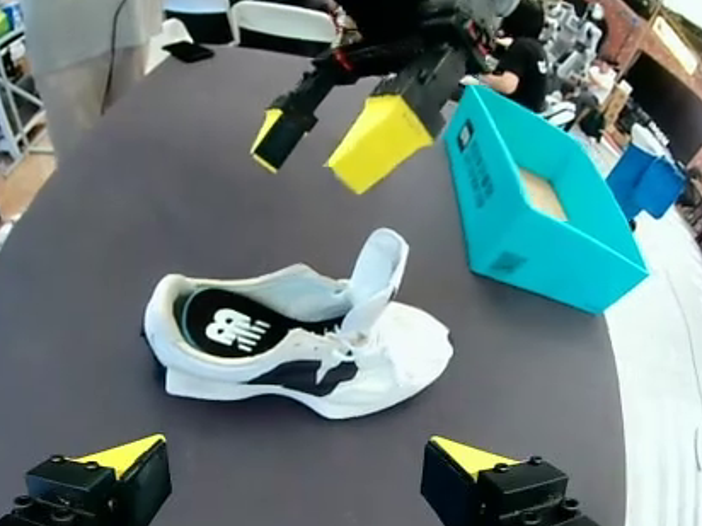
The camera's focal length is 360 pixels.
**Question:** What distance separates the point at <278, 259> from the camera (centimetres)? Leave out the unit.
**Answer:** 41.3

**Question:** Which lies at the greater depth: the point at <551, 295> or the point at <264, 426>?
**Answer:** point at <551, 295>

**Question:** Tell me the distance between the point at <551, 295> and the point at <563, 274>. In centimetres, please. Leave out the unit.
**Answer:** 5.5

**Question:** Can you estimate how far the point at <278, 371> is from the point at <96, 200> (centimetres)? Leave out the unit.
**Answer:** 36.0

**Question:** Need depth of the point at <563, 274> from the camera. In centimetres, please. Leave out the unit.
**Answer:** 46.9

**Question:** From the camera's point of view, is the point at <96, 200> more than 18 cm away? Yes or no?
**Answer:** yes

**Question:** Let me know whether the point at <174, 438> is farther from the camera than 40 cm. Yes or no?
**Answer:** no

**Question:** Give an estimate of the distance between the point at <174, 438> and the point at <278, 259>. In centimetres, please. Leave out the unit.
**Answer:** 22.9

